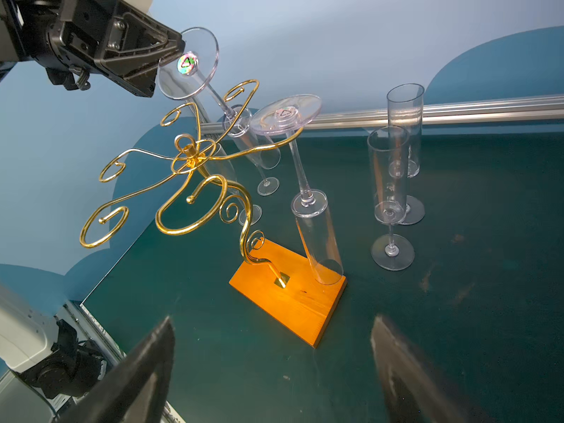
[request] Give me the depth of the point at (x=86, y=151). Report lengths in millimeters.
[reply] Roughly 661 millimeters.
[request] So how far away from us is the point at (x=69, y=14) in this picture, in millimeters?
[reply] Roughly 194 millimeters.
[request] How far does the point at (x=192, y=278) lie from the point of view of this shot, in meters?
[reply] Roughly 0.580 meters.
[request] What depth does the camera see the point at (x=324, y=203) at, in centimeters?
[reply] Roughly 28.1 centimeters.
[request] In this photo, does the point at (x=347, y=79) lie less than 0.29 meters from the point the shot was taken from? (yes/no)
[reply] No.
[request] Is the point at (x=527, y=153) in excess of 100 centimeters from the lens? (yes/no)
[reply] No.
